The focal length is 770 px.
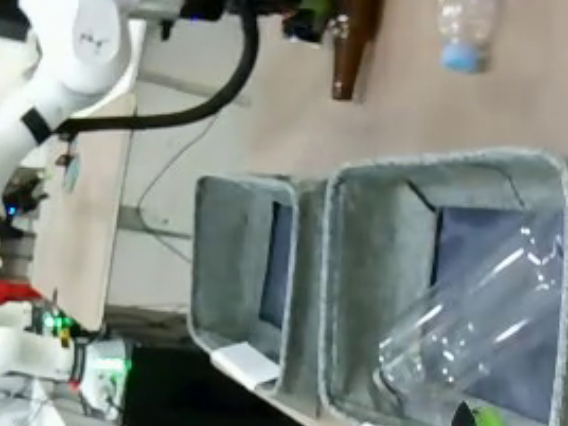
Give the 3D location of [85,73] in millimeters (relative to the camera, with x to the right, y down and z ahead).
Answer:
(-204, -148, 782)

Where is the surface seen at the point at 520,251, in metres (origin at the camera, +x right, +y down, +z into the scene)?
(0.190, 0.029, 0.603)

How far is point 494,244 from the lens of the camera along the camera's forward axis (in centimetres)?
63.4

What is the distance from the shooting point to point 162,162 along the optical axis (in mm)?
2457

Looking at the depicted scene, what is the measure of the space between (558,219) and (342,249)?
0.654 feet

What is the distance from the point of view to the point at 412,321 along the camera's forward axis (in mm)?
696

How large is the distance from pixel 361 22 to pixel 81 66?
0.313 metres

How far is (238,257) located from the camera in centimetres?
101.2

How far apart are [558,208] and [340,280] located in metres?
0.209

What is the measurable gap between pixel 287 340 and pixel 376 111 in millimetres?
273

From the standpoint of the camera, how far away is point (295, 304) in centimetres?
74.8

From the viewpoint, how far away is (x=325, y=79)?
96.5 centimetres

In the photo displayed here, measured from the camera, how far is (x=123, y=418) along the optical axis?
190.6 cm

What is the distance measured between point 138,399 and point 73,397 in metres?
0.329

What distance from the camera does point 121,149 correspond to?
1.907m

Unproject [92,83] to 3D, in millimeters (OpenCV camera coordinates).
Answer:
(-200, -138, 793)

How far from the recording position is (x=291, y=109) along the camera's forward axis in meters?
1.043
